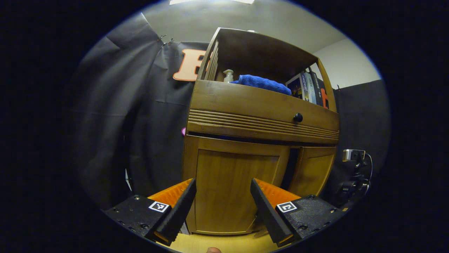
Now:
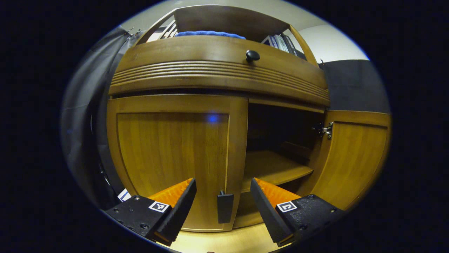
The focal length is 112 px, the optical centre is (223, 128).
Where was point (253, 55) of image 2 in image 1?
[298, 117]
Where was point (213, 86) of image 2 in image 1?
[274, 139]
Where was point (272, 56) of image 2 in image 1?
[308, 112]
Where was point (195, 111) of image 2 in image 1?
[261, 154]
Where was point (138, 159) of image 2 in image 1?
[209, 183]
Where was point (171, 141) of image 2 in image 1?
[241, 172]
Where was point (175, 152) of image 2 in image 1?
[242, 178]
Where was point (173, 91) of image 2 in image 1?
[248, 139]
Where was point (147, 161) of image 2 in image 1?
[218, 184]
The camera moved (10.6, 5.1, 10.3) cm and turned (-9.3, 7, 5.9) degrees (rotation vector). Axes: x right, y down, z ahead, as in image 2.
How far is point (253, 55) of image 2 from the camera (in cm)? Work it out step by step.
Same point in image 1: (298, 117)
Lens distortion: too large to triangulate
Depth ≈ 15.0 cm
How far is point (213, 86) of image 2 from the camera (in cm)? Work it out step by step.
Same point in image 1: (274, 139)
Lens distortion: too large to triangulate
Depth ≈ 16.0 cm
